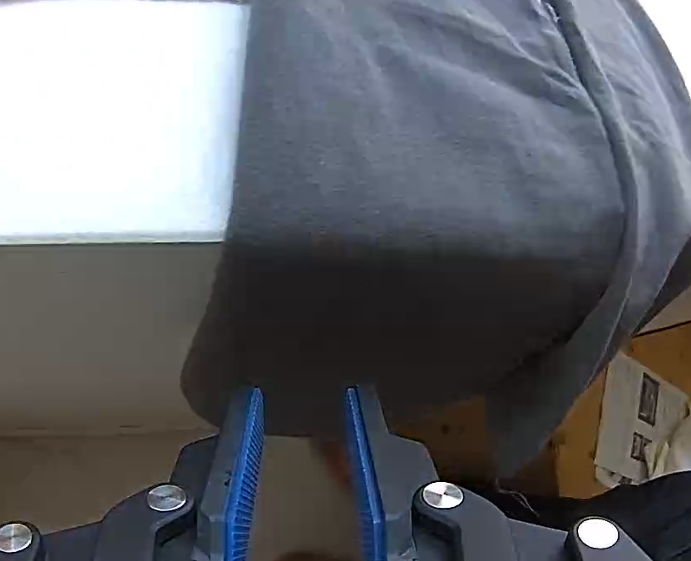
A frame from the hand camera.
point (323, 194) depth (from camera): 127 millimeters
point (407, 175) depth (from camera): 138 millimeters
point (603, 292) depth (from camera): 174 millimeters
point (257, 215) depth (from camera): 120 millimeters
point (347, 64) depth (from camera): 143 millimeters
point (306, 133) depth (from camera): 130 millimeters
